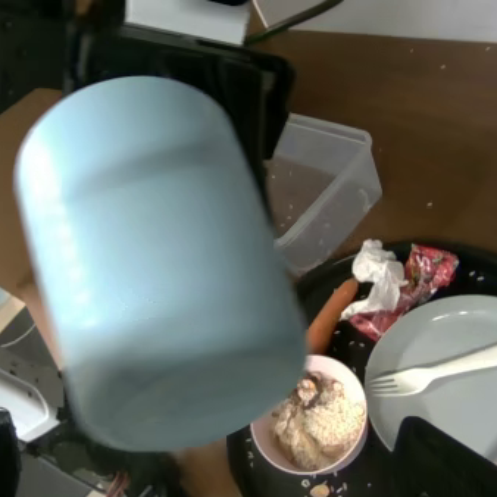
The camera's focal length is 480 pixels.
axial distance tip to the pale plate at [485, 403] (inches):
10.6
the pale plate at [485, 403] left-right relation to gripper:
right
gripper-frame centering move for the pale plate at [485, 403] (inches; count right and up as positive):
[10.2, -8.8]
